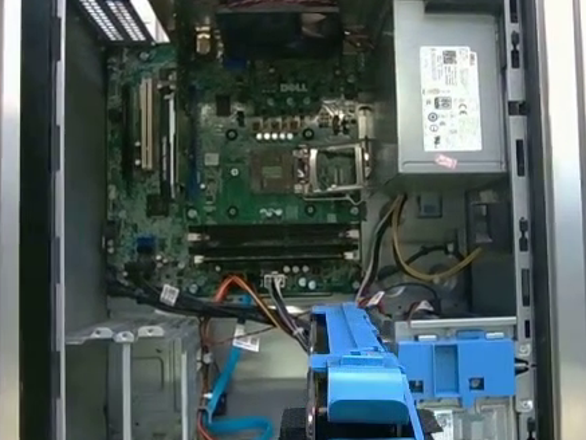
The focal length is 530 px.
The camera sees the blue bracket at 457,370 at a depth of 35.8 cm.
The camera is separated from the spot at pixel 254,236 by 51.0 cm.
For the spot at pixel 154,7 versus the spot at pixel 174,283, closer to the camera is the spot at pixel 154,7.
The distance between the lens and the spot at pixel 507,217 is 37.7 cm.
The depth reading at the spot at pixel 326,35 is 43.8 cm.
